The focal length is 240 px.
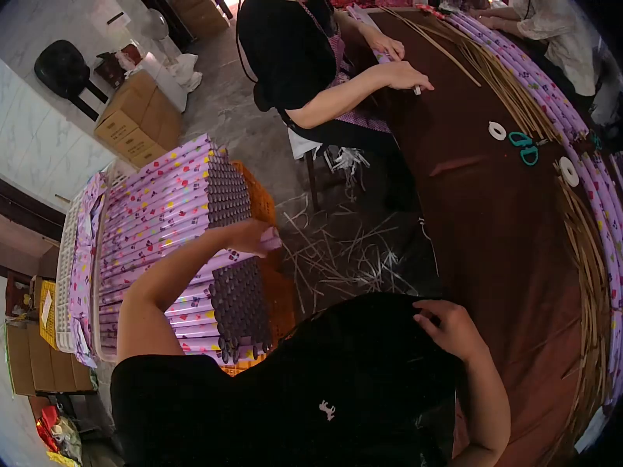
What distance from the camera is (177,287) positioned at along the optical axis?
1.043 ft

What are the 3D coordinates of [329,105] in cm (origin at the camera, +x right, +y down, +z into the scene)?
(4.5, -28.2, 47.5)

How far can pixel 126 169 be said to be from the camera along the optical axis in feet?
2.201

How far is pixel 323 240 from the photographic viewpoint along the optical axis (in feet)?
4.053

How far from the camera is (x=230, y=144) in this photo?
5.426 ft

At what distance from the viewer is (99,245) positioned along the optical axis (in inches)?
18.37

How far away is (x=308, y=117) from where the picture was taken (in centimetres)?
50.4

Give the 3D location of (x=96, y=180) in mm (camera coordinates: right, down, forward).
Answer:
(-689, -177, 522)

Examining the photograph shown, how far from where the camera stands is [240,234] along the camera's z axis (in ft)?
1.439

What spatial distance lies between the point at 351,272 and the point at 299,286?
26.5 cm

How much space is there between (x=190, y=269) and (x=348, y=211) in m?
0.992

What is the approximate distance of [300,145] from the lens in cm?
85.7

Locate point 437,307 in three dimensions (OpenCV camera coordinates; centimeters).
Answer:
(19.9, 11.4, 32.5)

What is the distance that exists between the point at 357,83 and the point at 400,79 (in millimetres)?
99

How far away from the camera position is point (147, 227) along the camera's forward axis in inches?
24.33
